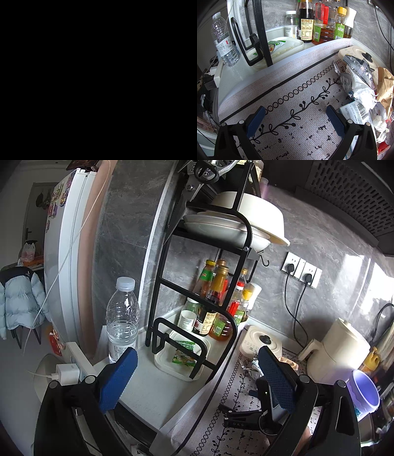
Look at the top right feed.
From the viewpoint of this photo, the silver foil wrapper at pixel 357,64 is 9 cm away.
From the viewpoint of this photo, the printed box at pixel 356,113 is 8 cm away.
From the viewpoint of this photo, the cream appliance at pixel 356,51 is 19 cm away.
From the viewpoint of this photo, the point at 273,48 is 18 cm away.
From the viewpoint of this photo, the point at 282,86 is 14 cm away.
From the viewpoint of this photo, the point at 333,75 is 16 cm away.
